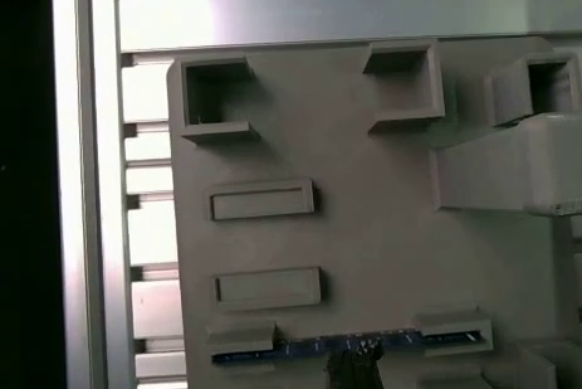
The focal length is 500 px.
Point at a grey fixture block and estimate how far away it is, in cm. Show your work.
Location: (557, 165)
Edges: (530, 117), (537, 214)
Span in the image = sqrt((537 - 530)^2 + (214 - 117)^2) = 97 px
Physical span: about 2.8 cm
Depth = focal length * physical span / span in the image = 500 * 2.8 / 97 = 14.4 cm
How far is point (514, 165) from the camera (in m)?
0.155
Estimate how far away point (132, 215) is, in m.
0.276
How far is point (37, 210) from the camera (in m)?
1.058
